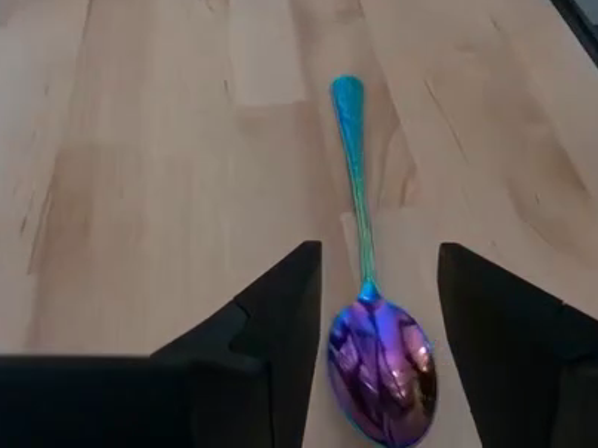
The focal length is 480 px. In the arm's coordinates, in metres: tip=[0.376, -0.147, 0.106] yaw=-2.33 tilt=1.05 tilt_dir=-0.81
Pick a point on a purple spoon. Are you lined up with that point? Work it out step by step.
Purple spoon: at (380, 365)
Going straight down, the gripper lands at: (351, 385)
Offset right in the image ≈ 0.010 m
Offset up in the image ≈ 0.007 m
Image right, in the arm's axes = (cos(yaw), sin(yaw)) = (cos(-2.33), sin(-2.33)) = (-0.688, -0.725)
Image up, in the arm's axes = (-sin(yaw), cos(yaw)) = (0.725, -0.688)
Move = offset right × image right + offset up × image up = 0.010 × (-0.688, -0.725) + 0.007 × (0.725, -0.688) = (-0.002, -0.012) m
Goal = tip + move = (0.376, -0.147) + (-0.002, -0.012) = (0.374, -0.159) m
Distance to move = √((-0.002)² + (-0.012)²) = 0.012 m
Lined up (within 0.02 m)? 0.012 < 0.02, so yes
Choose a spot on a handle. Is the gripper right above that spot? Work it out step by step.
Handle: at (347, 85)
Going straight down, the gripper lands at: (351, 385)
Offset right in the image ≈ 0.000 m
Offset up in the image ≈ 0.178 m
Image right, in the arm's axes = (cos(yaw), sin(yaw)) = (cos(-2.33), sin(-2.33)) = (-0.688, -0.725)
Image up, in the arm's axes = (-sin(yaw), cos(yaw)) = (0.725, -0.688)
Move = offset right × image right + offset up × image up = 0.000 × (-0.688, -0.725) + 0.178 × (0.725, -0.688) = (0.129, -0.122) m
Goal = tip + move = (0.376, -0.147) + (0.129, -0.122) = (0.505, -0.269) m
Distance to move = √(0.129² + (-0.122)²) = 0.178 m
Lined up (within 0.02 m)? 0.178 ≥ 0.02, so no
